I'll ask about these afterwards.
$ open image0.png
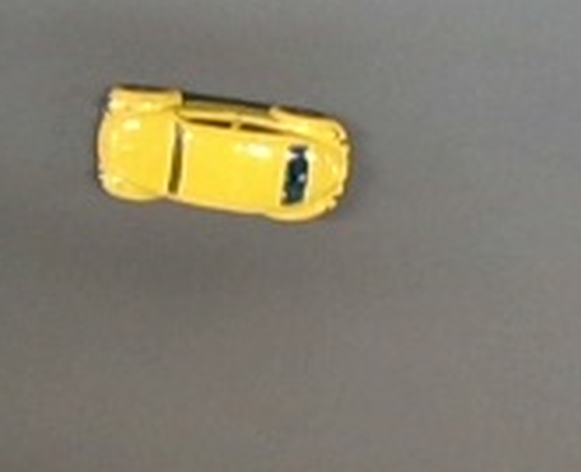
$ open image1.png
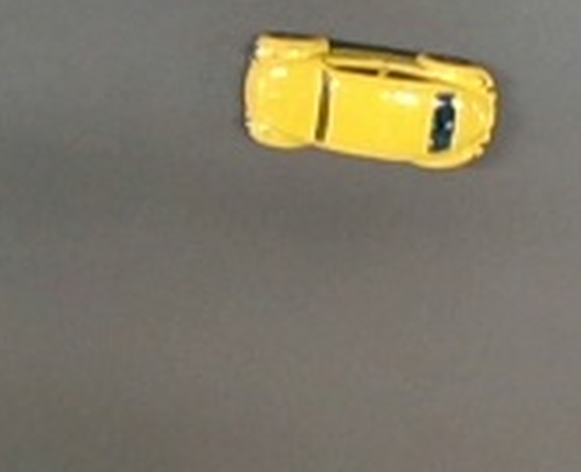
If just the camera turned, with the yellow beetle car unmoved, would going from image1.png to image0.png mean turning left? No
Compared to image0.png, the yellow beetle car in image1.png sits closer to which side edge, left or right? Right
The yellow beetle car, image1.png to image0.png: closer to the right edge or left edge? Left edge
